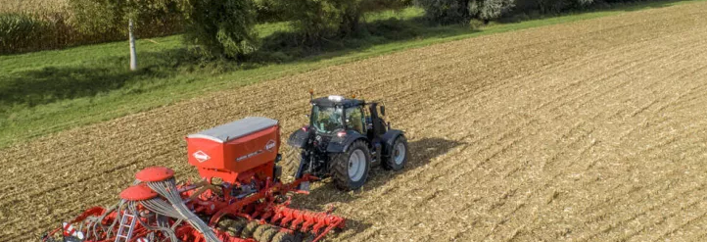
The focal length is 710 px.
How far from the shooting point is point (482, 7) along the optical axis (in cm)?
3866

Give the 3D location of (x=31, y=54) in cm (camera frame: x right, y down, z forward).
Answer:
(-1250, -258, 2769)

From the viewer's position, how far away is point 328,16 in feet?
102

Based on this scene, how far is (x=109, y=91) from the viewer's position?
23.6 meters

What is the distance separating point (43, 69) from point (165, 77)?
410 cm

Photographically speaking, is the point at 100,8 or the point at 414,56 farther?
the point at 414,56

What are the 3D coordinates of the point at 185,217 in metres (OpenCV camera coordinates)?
(-2.37, 1.37, 9.94)

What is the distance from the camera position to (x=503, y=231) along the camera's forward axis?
11.6m

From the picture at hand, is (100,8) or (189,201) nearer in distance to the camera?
(189,201)

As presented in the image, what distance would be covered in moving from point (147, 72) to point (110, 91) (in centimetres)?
240

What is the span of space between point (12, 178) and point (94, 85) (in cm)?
978

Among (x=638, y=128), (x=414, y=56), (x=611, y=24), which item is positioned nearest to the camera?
(x=638, y=128)

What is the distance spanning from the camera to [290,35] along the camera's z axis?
3212 cm

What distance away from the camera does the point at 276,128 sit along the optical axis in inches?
485

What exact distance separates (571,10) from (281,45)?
848 inches

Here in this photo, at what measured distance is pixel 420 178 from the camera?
14.2 meters

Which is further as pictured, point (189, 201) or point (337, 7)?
point (337, 7)

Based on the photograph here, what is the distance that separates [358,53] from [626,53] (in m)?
10.9

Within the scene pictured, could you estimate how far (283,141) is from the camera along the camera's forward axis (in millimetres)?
17263

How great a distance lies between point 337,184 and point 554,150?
18.5 ft

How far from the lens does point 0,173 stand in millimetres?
15051

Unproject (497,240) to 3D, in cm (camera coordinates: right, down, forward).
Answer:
(232, 192, 1127)

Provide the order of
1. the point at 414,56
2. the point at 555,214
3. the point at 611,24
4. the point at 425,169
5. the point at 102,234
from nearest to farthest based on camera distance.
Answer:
1. the point at 102,234
2. the point at 555,214
3. the point at 425,169
4. the point at 414,56
5. the point at 611,24
